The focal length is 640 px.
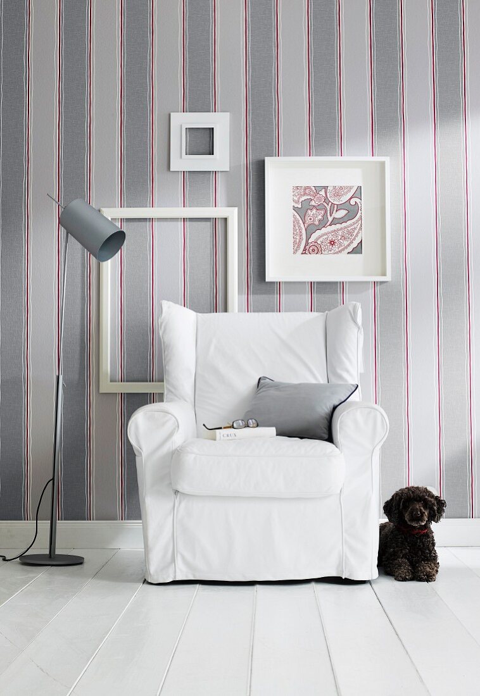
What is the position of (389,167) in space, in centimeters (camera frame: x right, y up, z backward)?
(69, 83, -293)

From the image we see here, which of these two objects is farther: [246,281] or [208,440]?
[246,281]

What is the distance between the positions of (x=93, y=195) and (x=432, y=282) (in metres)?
1.61

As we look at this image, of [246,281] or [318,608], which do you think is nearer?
[318,608]

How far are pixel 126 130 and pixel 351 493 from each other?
1.92 meters

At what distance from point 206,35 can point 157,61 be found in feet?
0.84

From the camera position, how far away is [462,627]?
1.75 m

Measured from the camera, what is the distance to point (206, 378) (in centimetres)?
269

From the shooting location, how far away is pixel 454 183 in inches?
115

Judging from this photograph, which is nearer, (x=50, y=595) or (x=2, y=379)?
(x=50, y=595)

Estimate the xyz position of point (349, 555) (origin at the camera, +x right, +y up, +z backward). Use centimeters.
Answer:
(37, -70, -215)

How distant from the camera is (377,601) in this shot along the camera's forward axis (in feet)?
6.53

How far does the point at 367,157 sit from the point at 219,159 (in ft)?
2.23

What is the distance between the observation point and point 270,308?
2.93 meters

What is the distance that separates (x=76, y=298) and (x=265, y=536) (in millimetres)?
1436

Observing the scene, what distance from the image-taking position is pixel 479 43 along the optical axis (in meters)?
2.94

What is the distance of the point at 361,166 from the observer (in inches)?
115

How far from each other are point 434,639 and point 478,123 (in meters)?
2.28

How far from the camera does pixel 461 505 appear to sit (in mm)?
2863

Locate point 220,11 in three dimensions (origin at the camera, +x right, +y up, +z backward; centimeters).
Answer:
(-9, 156, -296)

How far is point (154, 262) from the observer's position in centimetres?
294
